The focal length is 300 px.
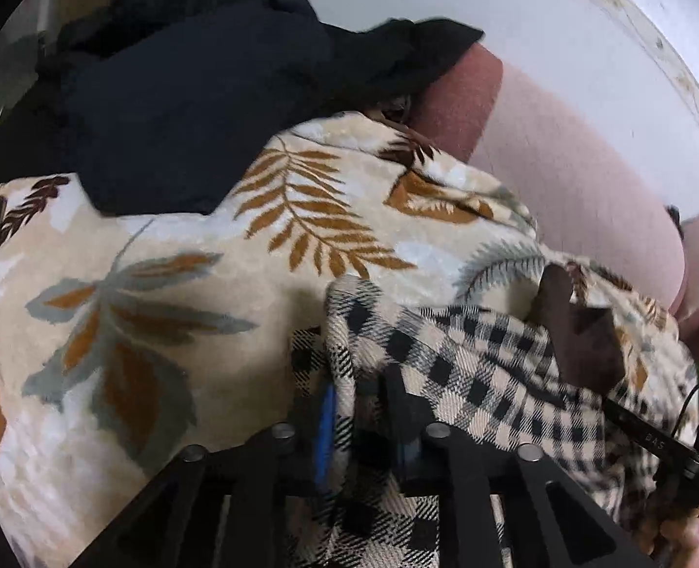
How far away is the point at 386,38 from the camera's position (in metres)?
0.318

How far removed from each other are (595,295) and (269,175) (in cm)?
48.0

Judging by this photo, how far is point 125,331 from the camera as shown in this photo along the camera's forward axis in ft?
0.418

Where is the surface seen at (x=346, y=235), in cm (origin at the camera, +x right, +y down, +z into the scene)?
(-0.3, -3.7, 22.9)

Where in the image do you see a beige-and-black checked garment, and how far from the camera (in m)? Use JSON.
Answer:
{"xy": [463, 358], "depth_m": 0.149}

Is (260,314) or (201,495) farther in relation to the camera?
(260,314)

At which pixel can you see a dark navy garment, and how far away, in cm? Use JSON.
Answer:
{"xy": [170, 105], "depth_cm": 15.7}

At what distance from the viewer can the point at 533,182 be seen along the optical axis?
361 millimetres

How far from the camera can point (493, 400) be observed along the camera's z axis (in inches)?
5.95

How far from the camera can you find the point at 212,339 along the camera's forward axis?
148 mm

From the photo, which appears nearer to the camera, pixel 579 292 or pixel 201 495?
pixel 201 495

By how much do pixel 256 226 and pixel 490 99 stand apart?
35.6 cm

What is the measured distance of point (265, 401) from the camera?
0.465ft

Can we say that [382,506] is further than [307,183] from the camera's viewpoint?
No

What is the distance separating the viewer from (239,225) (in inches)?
7.80

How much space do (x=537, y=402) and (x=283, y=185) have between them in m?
0.259

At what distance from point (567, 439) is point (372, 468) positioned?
17.6 cm

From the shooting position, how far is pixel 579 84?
406 millimetres

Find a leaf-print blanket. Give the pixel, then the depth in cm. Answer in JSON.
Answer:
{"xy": [170, 285], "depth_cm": 15.4}

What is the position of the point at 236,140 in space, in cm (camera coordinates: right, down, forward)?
(-8.9, -11.2, 20.4)

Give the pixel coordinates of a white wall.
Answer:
(561, 41)
